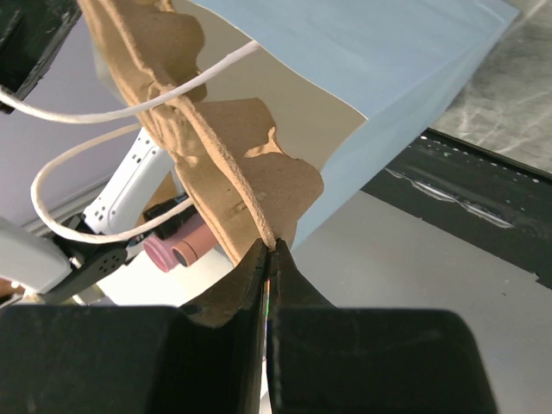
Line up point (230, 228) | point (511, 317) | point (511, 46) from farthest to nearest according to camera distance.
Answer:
1. point (511, 317)
2. point (511, 46)
3. point (230, 228)

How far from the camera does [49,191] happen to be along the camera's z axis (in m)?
0.703

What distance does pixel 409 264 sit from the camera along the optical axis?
0.525 m

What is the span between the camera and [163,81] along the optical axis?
0.512 feet

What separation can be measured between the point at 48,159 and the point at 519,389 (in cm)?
92.4

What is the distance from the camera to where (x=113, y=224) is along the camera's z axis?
499mm

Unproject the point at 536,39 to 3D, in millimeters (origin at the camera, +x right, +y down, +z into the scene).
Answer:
(219, -144, 290)

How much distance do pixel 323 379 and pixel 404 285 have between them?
1.892 feet

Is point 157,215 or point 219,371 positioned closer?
point 219,371

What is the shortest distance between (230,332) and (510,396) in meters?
0.671

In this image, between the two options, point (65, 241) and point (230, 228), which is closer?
point (230, 228)

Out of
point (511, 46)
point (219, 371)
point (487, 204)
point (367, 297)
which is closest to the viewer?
point (219, 371)

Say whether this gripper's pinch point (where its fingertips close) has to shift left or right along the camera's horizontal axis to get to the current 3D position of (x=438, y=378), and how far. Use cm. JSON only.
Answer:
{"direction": "right", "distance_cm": 1.9}

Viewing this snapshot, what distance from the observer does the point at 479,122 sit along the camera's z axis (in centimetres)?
35.4

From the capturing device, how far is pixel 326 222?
23.81 inches

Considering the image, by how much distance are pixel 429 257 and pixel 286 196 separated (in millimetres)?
402

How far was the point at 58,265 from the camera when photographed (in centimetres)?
45.9

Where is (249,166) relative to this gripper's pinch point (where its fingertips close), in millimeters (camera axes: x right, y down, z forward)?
(-9, -36, 5)

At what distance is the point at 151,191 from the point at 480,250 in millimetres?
472

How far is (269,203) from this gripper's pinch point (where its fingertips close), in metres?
0.019

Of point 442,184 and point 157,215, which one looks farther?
point 157,215

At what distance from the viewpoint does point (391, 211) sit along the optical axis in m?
0.493

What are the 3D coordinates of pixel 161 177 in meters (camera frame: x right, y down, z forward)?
(-0.185, -0.043, 0.519)

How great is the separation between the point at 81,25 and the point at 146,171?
1.127 feet

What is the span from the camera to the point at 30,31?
0.218 meters

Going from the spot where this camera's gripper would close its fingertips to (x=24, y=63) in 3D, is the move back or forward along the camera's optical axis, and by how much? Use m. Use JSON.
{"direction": "forward", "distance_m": 0.079}

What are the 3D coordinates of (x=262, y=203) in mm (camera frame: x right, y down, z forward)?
(-9, -1, 149)
